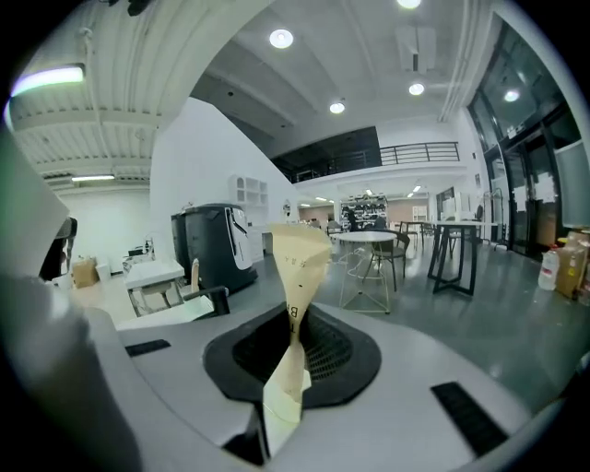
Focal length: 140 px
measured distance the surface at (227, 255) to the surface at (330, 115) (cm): 734
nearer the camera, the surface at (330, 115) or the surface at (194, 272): surface at (194, 272)
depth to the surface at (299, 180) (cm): 769
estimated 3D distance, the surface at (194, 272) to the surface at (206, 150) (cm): 291
